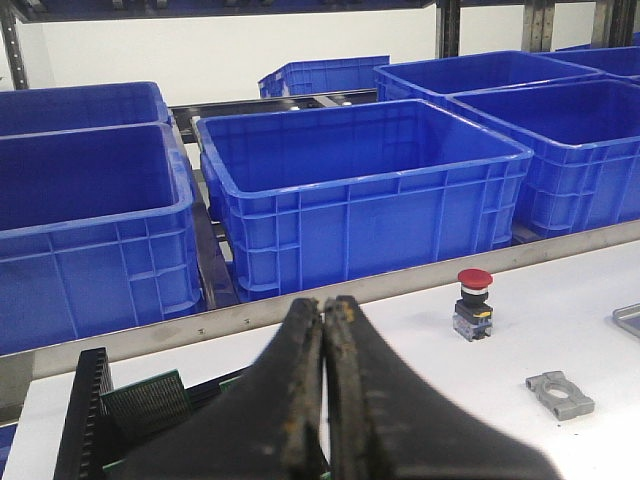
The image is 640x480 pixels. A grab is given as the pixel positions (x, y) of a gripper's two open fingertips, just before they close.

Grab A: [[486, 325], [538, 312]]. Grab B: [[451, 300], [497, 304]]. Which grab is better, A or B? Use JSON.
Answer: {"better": "B", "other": "misses"}

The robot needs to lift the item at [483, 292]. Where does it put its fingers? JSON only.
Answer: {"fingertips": [[447, 297], [500, 303]]}

